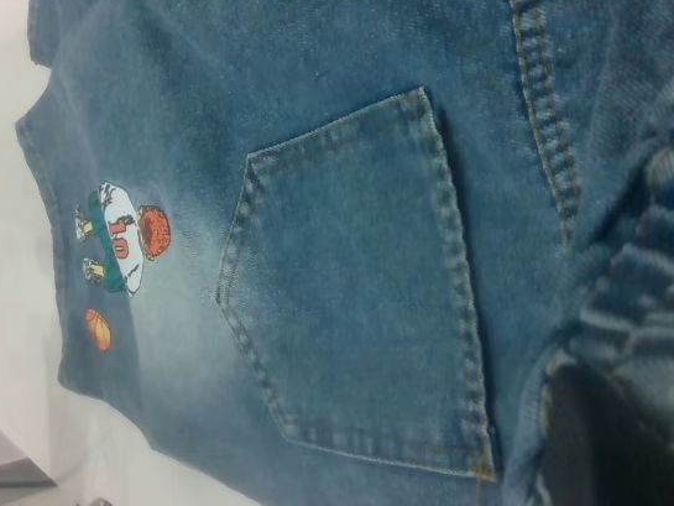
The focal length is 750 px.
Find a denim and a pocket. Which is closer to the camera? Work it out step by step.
Denim: at (424, 144), depth: about 22.1 cm
Pocket: at (344, 292), depth: about 25.7 cm
Depths: 22.1 < 25.7
Closer to the camera: denim
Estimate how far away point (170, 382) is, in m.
0.373
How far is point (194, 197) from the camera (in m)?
0.319
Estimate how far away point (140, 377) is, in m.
0.411
